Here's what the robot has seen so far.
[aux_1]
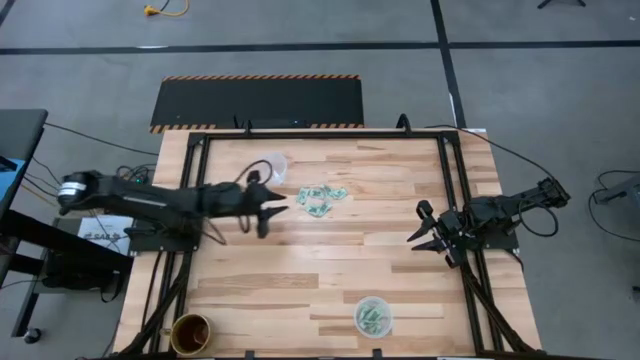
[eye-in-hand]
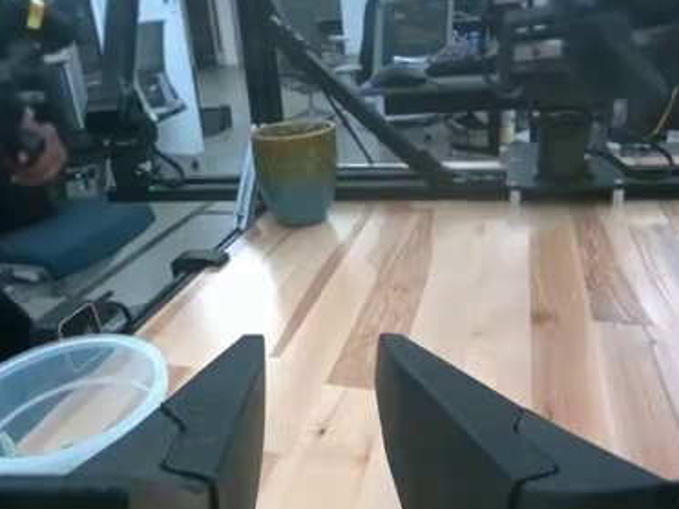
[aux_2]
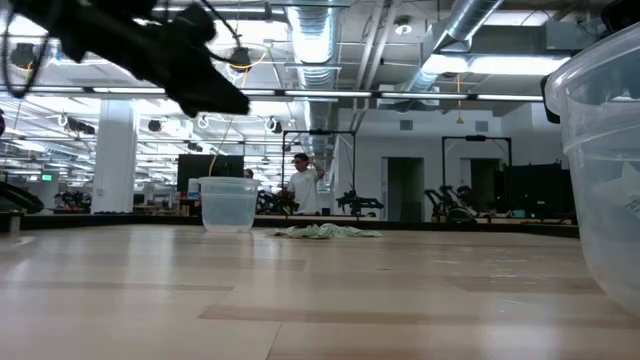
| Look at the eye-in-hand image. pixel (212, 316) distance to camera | 20.5 inches |
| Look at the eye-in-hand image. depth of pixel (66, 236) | 65.9 inches |
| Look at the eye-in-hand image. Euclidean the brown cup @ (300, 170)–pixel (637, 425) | 16.9 inches |
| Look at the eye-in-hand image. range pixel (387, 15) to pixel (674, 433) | 121.1 inches |
